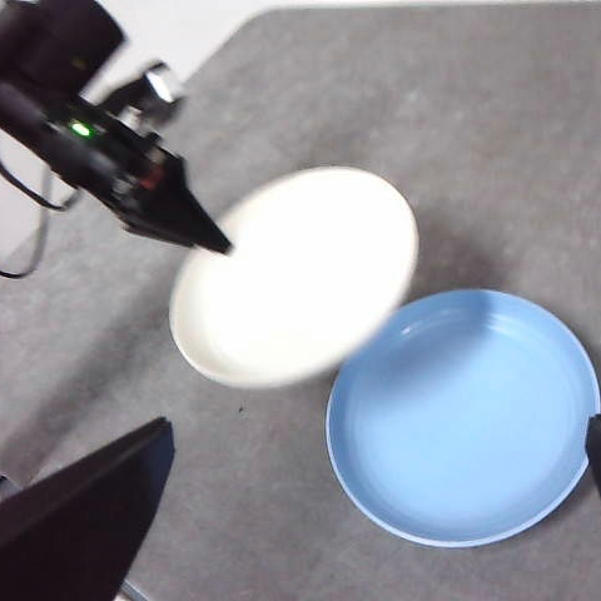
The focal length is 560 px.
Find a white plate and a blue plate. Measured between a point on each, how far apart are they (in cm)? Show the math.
White plate: at (317, 269), depth ≈ 44.2 cm
Blue plate: at (460, 413), depth ≈ 42.0 cm
Difference in the image plane ≈ 15.3 cm
Depth difference = 44.2 - 42.0 = 2.2 cm
Total distance = √(difference in the image plane² + depth difference²) = √(15.3² + 2.2²) = 15.5 cm
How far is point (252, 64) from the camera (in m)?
0.859
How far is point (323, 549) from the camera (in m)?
0.399
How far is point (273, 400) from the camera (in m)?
0.484
